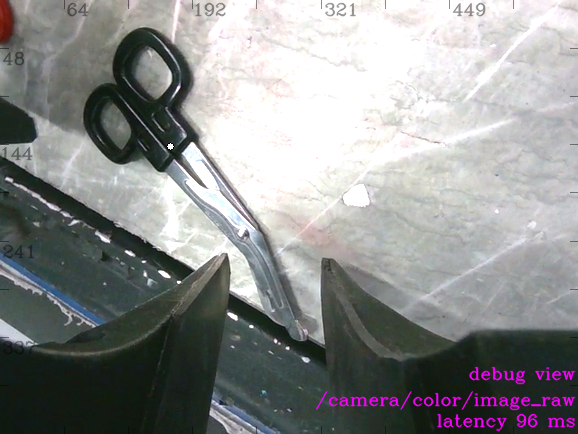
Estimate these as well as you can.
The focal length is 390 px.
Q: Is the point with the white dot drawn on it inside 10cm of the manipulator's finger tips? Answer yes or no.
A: yes
